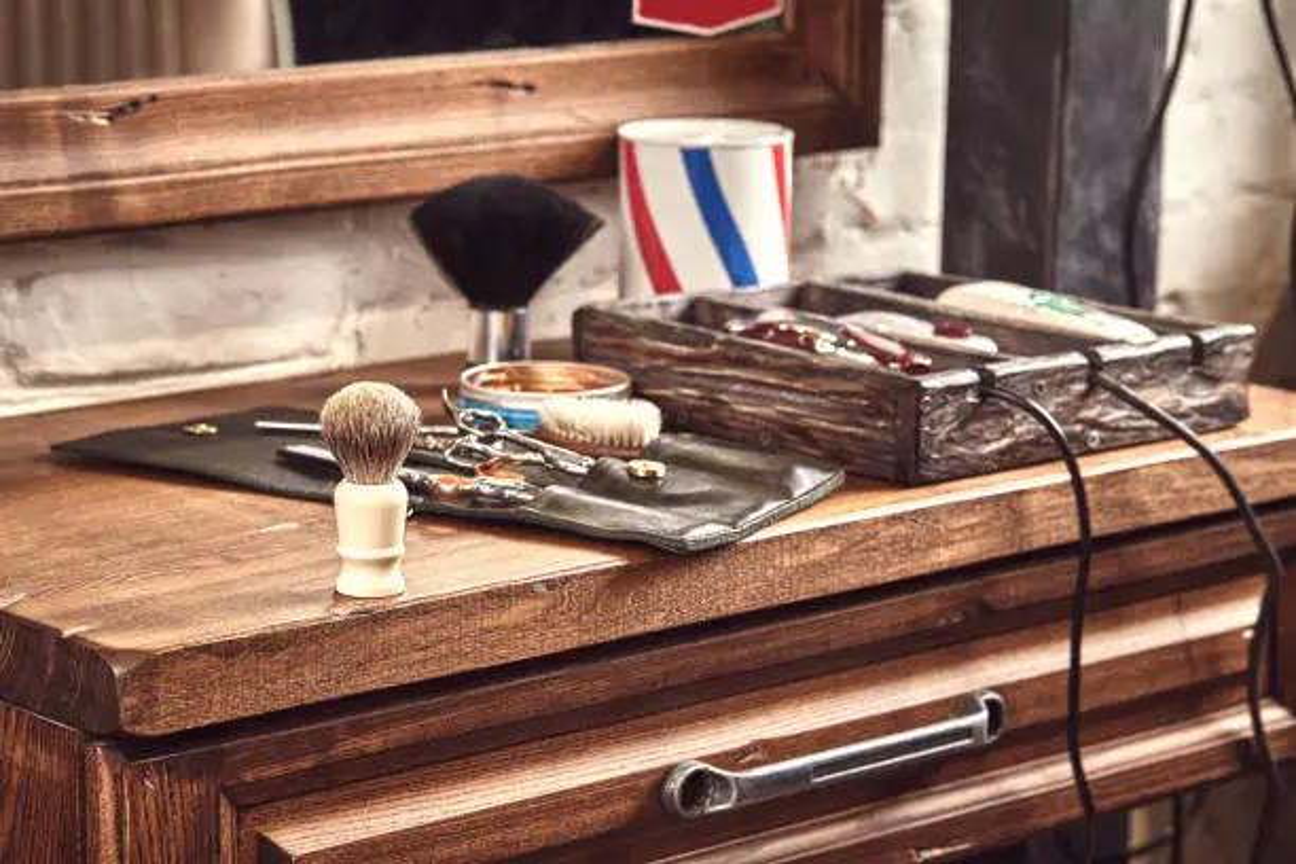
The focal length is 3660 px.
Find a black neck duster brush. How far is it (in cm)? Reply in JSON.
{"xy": [500, 253], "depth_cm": 226.0}
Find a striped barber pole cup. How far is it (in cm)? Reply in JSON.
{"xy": [704, 206], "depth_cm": 238.6}
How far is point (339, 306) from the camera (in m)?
2.45
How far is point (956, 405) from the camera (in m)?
2.10
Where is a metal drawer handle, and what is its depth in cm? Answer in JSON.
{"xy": [831, 763], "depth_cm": 204.5}
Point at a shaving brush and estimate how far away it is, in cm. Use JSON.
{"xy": [369, 483], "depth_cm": 184.8}
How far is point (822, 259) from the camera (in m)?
2.70
